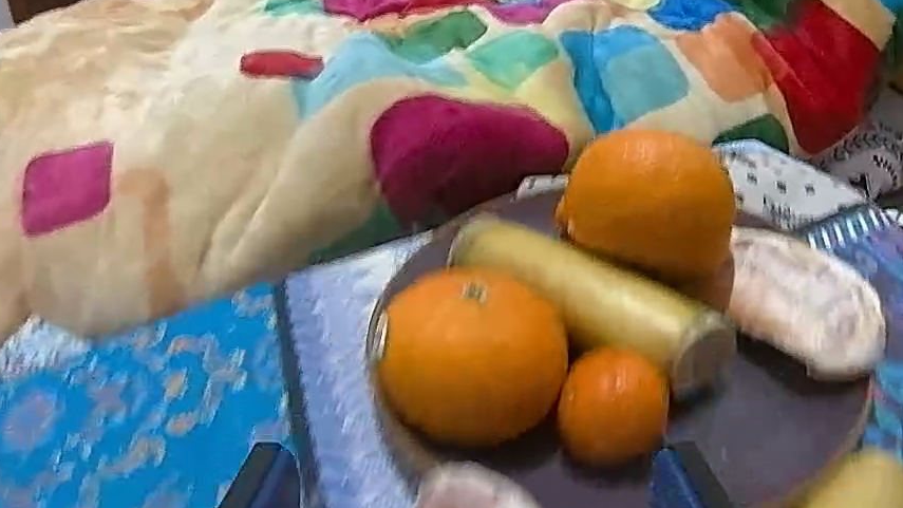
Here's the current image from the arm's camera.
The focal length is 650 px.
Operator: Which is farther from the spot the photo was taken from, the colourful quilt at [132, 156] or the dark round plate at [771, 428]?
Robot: The colourful quilt
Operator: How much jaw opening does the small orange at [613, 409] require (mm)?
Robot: Approximately 35 mm
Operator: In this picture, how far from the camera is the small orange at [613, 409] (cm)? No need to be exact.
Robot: Approximately 19 cm
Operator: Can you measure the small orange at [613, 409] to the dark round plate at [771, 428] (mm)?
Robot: Approximately 66 mm
